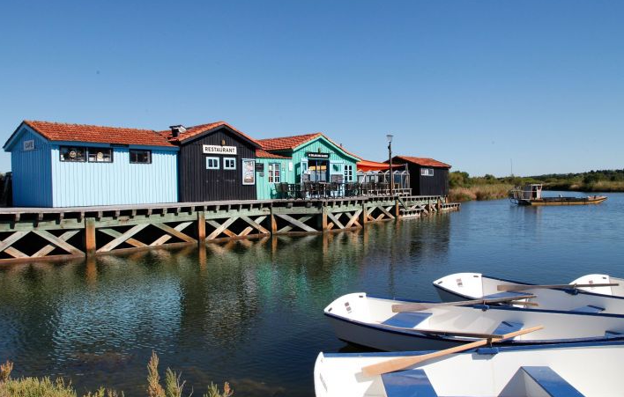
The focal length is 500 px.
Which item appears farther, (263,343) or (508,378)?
(263,343)

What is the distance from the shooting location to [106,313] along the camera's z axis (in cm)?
1283

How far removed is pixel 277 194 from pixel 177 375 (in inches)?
892

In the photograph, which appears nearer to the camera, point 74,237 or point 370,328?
point 370,328

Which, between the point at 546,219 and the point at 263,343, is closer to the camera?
the point at 263,343

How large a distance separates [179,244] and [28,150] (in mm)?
8042

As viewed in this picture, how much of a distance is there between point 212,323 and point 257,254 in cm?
1021

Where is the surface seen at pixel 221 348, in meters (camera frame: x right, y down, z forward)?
(-1.87, 3.10, 10.25)

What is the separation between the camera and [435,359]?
22.6ft

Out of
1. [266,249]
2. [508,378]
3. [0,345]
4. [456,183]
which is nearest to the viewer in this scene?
[508,378]

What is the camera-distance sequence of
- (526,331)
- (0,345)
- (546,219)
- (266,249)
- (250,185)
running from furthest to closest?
(546,219)
(250,185)
(266,249)
(0,345)
(526,331)

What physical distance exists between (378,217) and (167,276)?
2283cm

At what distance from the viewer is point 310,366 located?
9222 millimetres

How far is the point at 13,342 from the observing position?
34.9 feet

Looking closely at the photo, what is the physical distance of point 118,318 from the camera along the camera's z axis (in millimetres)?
12423

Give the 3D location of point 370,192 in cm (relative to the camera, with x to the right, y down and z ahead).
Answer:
(455, -48, 3855)

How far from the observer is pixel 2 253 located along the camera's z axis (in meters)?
19.7

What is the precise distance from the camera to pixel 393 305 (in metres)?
10.0

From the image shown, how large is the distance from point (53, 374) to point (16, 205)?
58.9 feet

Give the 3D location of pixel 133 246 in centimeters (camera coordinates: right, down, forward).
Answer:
(-824, 224, 2290)

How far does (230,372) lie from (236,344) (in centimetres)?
149

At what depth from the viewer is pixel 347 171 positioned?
1448 inches

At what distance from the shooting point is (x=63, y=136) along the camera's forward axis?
21.8m
